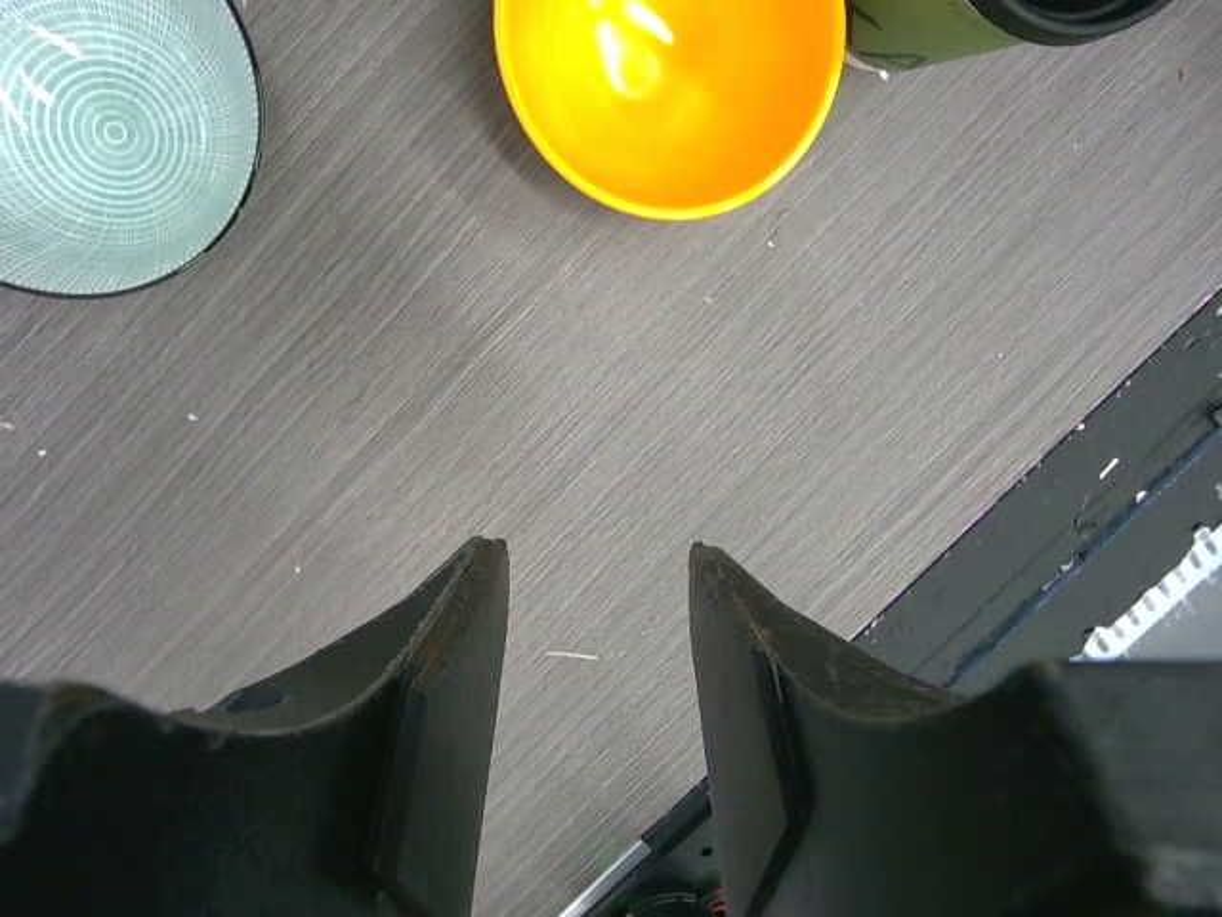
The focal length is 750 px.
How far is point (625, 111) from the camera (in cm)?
26.9
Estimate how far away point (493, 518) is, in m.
0.320
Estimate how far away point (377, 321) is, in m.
0.291
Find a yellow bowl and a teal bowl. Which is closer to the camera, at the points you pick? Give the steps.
Yellow bowl: pixel (673, 106), depth ≈ 27.2 cm
Teal bowl: pixel (128, 96), depth ≈ 24.6 cm
Depths: 24.6 < 27.2
Closer to the camera: teal bowl
